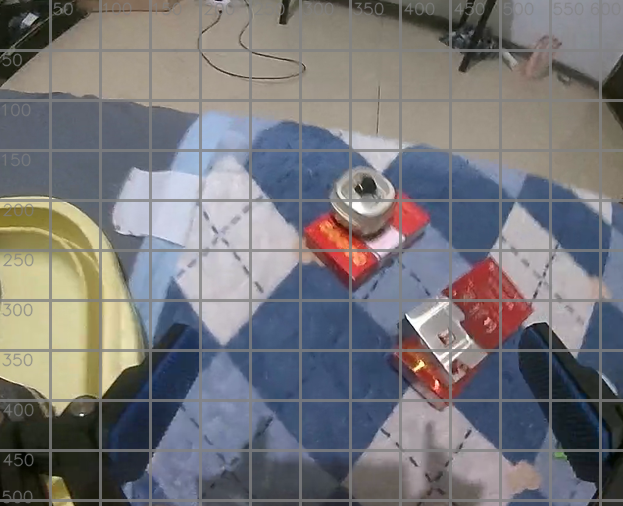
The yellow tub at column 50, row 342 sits 23 cm from the camera.
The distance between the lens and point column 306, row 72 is 121 cm.
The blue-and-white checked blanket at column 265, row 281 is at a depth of 28 cm.
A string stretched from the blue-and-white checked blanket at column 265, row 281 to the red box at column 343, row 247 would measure 6 cm.
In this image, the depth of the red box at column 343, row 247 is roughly 27 cm.
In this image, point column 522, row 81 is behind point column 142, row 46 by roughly 24 cm.
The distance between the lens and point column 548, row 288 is 29 cm.
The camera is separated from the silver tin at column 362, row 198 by 26 cm.
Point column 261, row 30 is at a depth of 133 cm.
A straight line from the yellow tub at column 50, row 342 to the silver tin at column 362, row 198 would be 26 cm long.
